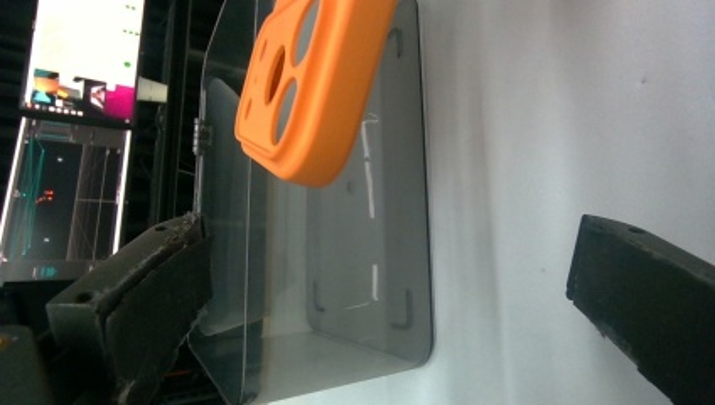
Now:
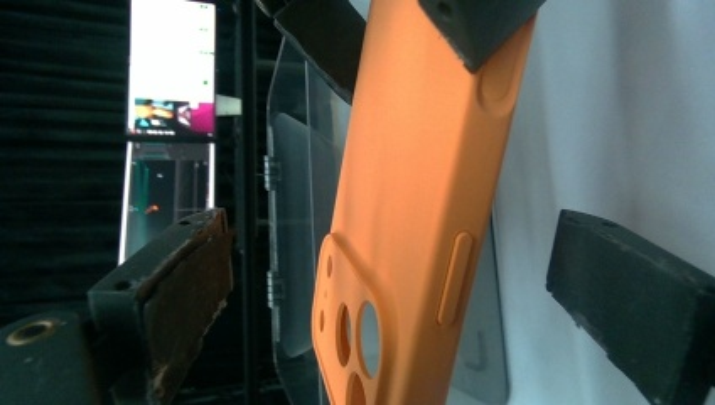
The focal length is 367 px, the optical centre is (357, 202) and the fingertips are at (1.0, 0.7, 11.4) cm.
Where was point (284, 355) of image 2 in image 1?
[198, 333]
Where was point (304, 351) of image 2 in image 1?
[219, 332]
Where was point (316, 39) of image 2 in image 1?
out of view
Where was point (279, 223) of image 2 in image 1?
[204, 189]
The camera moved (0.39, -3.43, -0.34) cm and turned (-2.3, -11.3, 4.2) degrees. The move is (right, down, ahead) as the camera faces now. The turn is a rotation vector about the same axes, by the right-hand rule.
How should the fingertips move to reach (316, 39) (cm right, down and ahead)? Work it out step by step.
Same point in image 1: out of view, so can't triangulate
Depth ≈ 11.3 cm
Right of the camera = (x - centre x) · depth / focal length = (316 - 357) · 11.3 / 367 = -1.3 cm
Down from the camera = (y - centre y) · depth / focal length = (39 - 202) · 11.3 / 367 = -5.0 cm
Offset = (right, down, depth) - fingertips = (-1.3, -5.0, 11.3) - (1.0, 0.7, 11.4) = (-2.3, -5.7, -0.1) cm
Is that point where the fingertips would close? no
